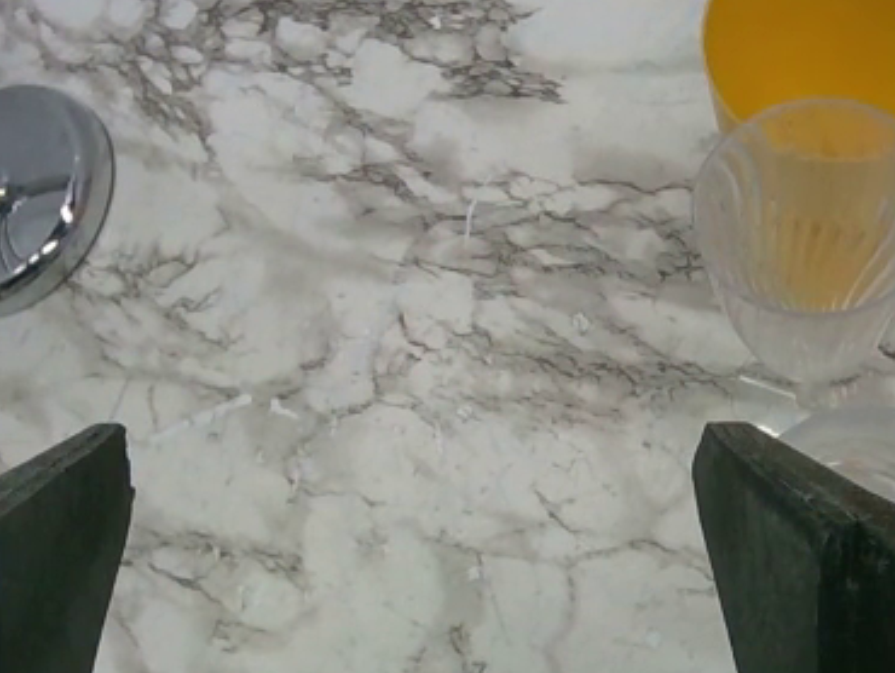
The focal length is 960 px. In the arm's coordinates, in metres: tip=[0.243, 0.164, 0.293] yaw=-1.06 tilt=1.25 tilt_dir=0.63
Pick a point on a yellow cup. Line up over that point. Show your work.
Yellow cup: at (874, 1)
Spot straight below the gripper: (653, 577)
Gap right in the picture ~ 0.100 m
Gap up in the picture ~ 0.156 m
Picture right, in the arm's axes = (cos(yaw), sin(yaw)) = (cos(-1.06), sin(-1.06)) = (0.489, -0.872)
Picture up, in the arm's axes = (-sin(yaw), cos(yaw)) = (0.872, 0.489)
Move = gap right * picture right + gap up * picture up = 0.100 * (0.489, -0.872) + 0.156 * (0.872, 0.489) = (0.185, -0.011) m
Target = tip + move = (0.243, 0.164) + (0.185, -0.011) = (0.428, 0.153) m
Length of the move = sqrt(0.185**2 + (-0.011)**2) = 0.185 m
Lined up to begin with (within 0.02 m)? 0.185 >= 0.02, so no
